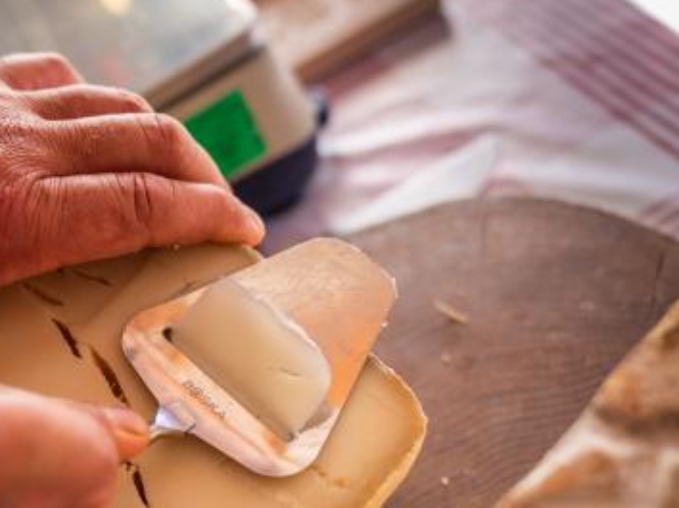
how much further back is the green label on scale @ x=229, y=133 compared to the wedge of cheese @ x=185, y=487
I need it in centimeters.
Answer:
14.5 cm
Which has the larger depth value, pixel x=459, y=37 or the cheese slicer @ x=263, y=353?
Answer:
pixel x=459, y=37
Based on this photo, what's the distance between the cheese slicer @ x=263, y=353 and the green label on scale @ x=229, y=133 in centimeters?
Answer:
17.8 cm
